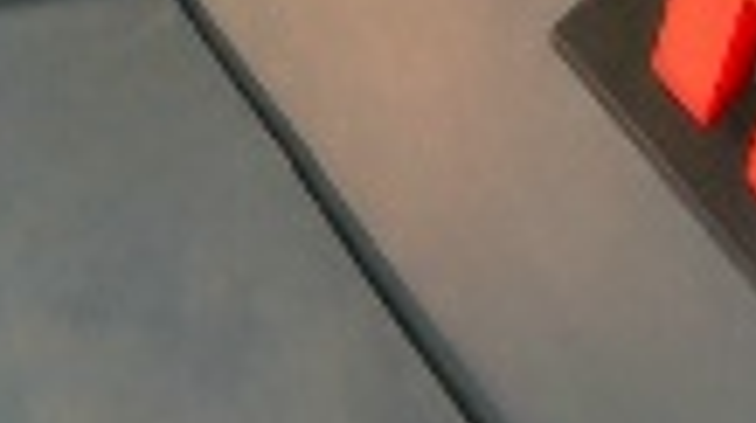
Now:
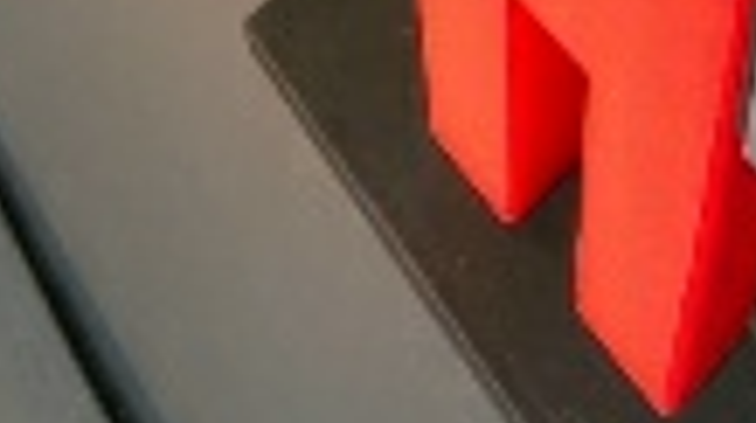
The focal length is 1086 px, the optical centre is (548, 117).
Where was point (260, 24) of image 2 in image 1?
[561, 28]
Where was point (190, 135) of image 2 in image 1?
[458, 109]
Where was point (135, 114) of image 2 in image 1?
[410, 97]
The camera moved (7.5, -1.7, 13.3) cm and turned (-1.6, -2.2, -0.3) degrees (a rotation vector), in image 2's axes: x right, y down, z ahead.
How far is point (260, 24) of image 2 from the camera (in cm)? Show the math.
Match in image 1: (561, 28)
Lens distortion: small, but non-square pixels can throw off triangulation
Depth by eye: about 21.6 cm
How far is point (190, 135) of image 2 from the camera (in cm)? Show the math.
Match in image 1: (458, 109)
Lens distortion: small
With the camera's turn undone = (458, 109) rotated by (1.6, 2.2, 0.3) degrees = (500, 78)
Parallax in x = 500 - 190 = 310 px
Pixels from centre = 500 - 548 = -48 px
Depth = (focal length * move right - pixels from centre * move ahead) / parallax = (1086 * 7.5 - (-48) * 13.3) / 310 = (8145 - (-638.4)) / 310 = 8783.4 / 310 = 28.3 cm
